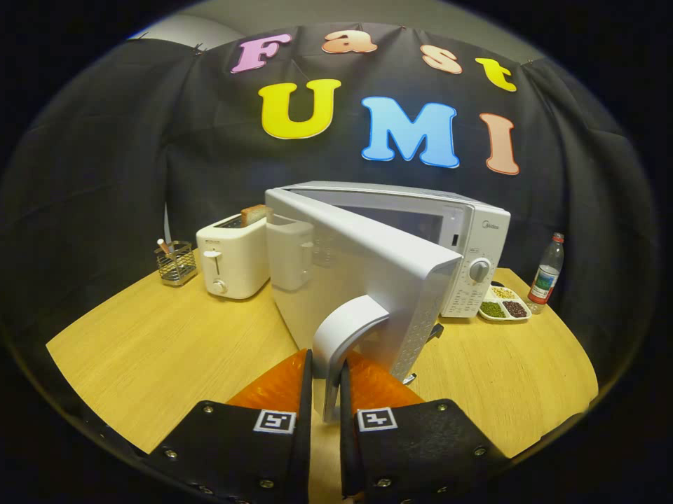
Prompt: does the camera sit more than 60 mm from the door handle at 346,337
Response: Yep.

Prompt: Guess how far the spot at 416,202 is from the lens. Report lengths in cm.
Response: 33 cm.

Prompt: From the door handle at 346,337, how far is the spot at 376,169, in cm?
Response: 75 cm.

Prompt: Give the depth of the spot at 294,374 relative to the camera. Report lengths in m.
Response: 0.10 m.

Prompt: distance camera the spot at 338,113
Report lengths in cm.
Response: 68 cm.

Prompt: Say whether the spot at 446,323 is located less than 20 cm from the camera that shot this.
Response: Nope.

